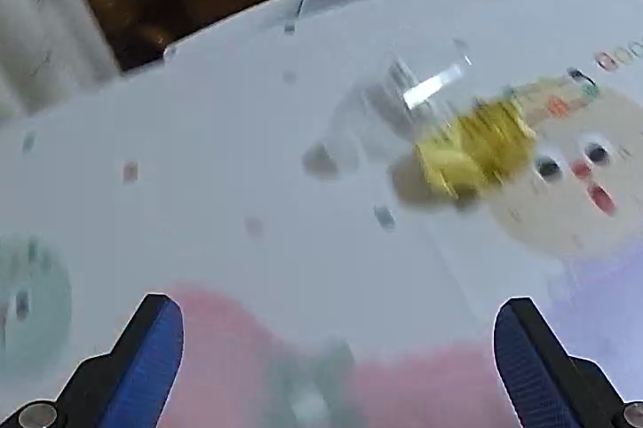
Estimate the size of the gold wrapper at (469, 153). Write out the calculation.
Actual size ≈ 8.3 cm
Opposite edges: (425, 178), (526, 123)
Size in pixels = sqrt((526 - 425)^2 + (178 - 123)^2) = 115 px
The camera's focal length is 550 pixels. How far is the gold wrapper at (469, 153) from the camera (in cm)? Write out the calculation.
Depth = focal length * actual size / size in pixels = 550 * 8.3 / 115 = 39.7 cm
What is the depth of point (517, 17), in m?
0.506
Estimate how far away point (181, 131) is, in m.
0.454
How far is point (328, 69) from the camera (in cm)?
48.1
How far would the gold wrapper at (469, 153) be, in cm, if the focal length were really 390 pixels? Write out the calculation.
Depth = focal length * actual size / size in pixels = 390 * 8.3 / 115 = 28.1 cm
